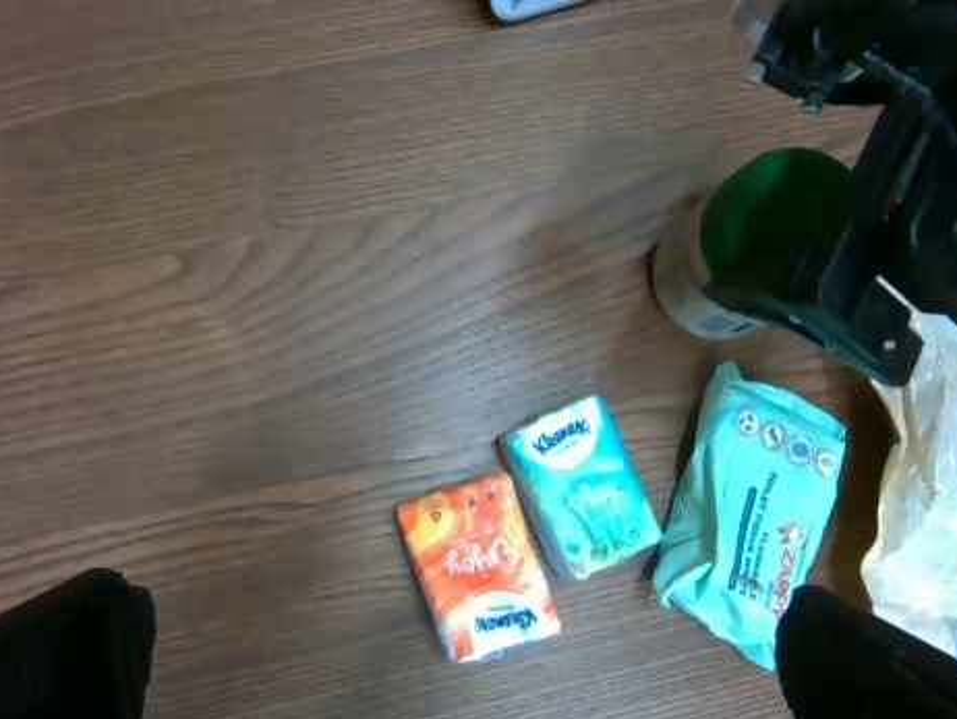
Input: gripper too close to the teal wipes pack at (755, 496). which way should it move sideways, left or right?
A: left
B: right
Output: A: left
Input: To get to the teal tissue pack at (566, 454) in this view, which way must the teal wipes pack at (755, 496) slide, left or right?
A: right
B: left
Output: B: left
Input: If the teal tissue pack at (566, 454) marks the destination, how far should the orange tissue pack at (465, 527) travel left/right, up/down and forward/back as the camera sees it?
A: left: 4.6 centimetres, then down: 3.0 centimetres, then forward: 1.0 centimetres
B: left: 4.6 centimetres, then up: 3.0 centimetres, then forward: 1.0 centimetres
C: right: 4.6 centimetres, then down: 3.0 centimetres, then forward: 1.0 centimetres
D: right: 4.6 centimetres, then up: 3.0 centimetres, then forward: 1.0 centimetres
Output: D: right: 4.6 centimetres, then up: 3.0 centimetres, then forward: 1.0 centimetres
